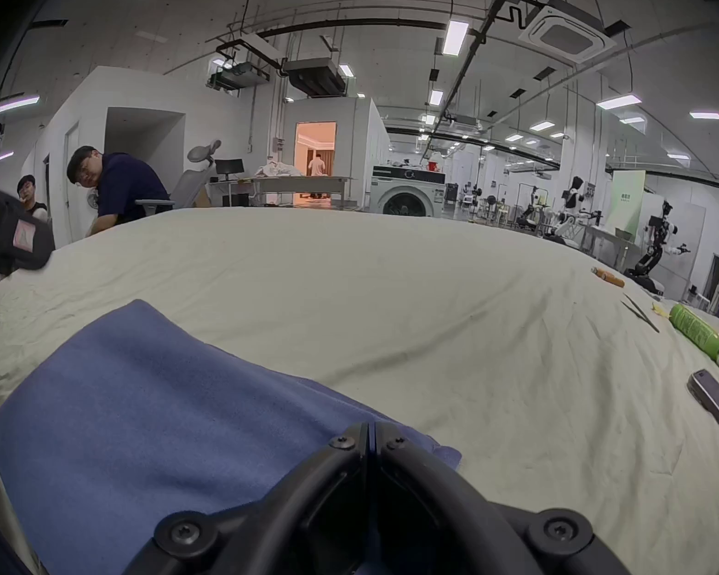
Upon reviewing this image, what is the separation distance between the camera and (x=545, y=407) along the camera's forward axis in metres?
0.131

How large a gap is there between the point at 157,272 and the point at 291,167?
86.09 inches

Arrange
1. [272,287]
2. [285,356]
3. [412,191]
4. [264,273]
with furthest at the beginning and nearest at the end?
[412,191]
[264,273]
[272,287]
[285,356]

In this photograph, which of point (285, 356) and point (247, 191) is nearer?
point (285, 356)

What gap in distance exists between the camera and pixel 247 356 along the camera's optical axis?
0.180 m

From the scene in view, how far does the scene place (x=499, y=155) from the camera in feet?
21.916

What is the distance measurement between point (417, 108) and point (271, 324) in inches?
359.54

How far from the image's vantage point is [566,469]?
0.087 metres

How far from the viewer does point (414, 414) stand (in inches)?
5.32

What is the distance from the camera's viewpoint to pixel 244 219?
0.741m

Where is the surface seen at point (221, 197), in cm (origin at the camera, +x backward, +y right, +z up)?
(-559.9, -333.1, 222.3)

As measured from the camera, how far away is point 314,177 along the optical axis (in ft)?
6.592

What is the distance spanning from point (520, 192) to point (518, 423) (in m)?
8.557

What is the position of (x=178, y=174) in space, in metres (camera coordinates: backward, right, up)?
(-4.435, -3.855, 2.467)

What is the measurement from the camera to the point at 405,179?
195.1cm

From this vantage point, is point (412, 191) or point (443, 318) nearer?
point (443, 318)

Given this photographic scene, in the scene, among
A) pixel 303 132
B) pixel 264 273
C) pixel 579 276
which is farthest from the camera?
pixel 303 132

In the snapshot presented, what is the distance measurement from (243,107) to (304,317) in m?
7.784

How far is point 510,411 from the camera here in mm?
133

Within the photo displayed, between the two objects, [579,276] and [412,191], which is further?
[412,191]

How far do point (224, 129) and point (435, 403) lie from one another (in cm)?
724.0

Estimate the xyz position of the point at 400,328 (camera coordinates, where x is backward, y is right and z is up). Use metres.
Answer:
(-0.223, 0.035, -0.035)

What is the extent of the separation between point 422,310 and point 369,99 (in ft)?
24.387
